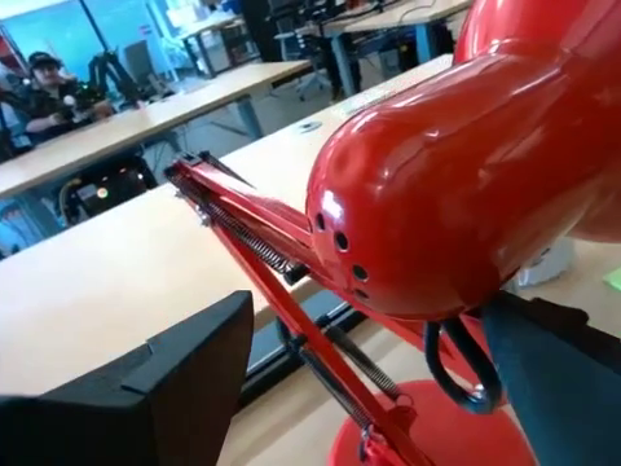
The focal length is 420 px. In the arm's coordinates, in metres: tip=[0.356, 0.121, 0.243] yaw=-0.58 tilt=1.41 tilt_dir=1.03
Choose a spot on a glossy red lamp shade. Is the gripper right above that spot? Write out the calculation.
Glossy red lamp shade: at (573, 136)
Spot straight below the gripper: (375, 309)
Gap right in the image ~ 0.051 m
Gap up in the image ~ 0.002 m
Image right, in the arm's axes = (cos(yaw), sin(yaw)) = (cos(-0.58), sin(-0.58)) = (0.836, -0.548)
Image up, in the arm's axes = (-sin(yaw), cos(yaw)) = (0.548, 0.836)
Move = gap right * image right + gap up * image up = 0.051 * (0.836, -0.548) + 0.002 * (0.548, 0.836) = (0.044, -0.026) m
Goal = tip + move = (0.356, 0.121) + (0.044, -0.026) = (0.400, 0.095) m
Distance to move = sqrt(0.044**2 + (-0.026)**2) = 0.051 m
Lined up (within 0.02 m)? 0.051 >= 0.02, so no
